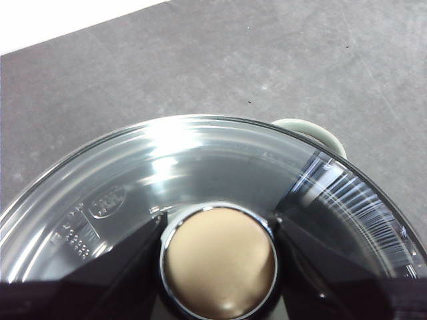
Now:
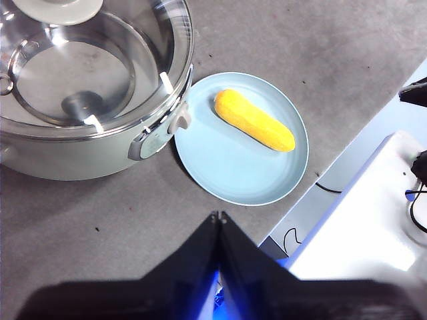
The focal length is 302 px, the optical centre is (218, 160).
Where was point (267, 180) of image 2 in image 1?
out of view
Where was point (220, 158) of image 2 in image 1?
out of view
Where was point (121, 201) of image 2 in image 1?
out of view
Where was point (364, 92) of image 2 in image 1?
out of view
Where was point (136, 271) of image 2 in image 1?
out of view
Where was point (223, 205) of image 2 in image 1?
out of view
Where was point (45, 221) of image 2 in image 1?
out of view
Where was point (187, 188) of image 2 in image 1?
out of view
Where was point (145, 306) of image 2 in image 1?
on the gripper
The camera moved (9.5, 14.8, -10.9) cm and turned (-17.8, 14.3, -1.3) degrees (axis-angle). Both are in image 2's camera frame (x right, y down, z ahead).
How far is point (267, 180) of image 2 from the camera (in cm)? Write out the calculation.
In image 1: out of view, so can't triangulate
Depth: about 42.2 cm
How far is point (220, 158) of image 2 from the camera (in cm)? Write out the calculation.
In image 1: out of view, so can't triangulate
Depth: about 41.1 cm
